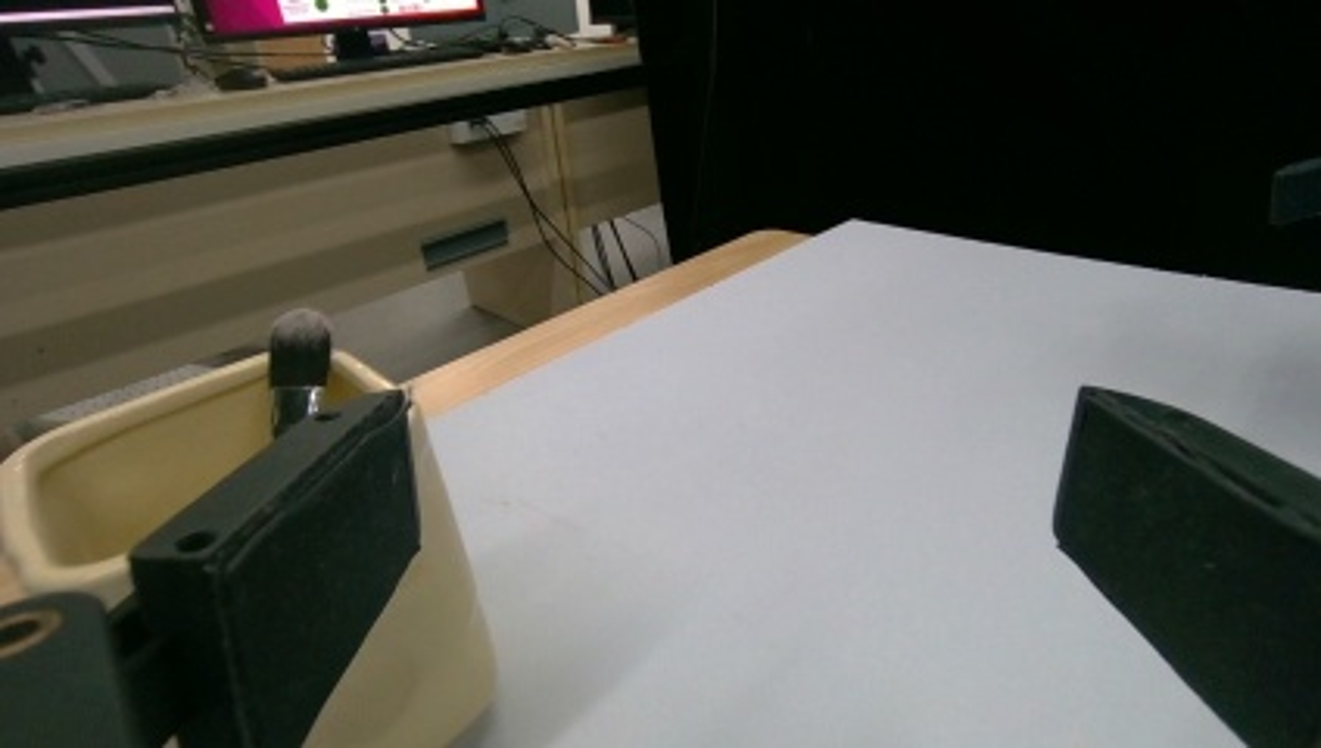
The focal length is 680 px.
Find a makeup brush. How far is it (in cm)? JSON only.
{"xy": [300, 331], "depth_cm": 19.4}
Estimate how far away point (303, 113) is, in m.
1.00
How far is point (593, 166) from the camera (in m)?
1.70
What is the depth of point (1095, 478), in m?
0.08
